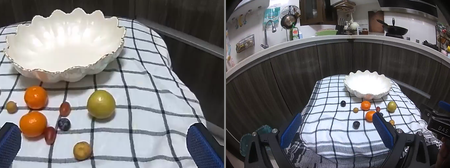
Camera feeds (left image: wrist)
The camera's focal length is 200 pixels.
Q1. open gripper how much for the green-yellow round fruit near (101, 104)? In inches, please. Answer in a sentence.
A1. Edge to edge, the green-yellow round fruit near (101, 104) spans 1.8in.

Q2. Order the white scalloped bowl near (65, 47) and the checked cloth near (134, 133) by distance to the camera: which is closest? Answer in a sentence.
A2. Comparing the white scalloped bowl near (65, 47) and the checked cloth near (134, 133), the smaller distance from the camera belongs to the checked cloth.

